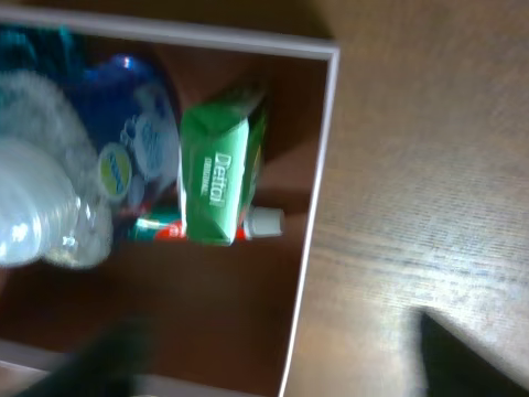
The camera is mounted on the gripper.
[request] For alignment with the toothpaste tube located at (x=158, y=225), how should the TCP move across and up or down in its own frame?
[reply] Left 77 mm / down 45 mm.
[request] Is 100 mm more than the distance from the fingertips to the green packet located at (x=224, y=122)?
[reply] Yep.
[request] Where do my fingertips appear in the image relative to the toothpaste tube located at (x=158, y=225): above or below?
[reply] Below.
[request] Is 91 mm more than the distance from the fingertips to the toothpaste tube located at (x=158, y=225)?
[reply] Nope.
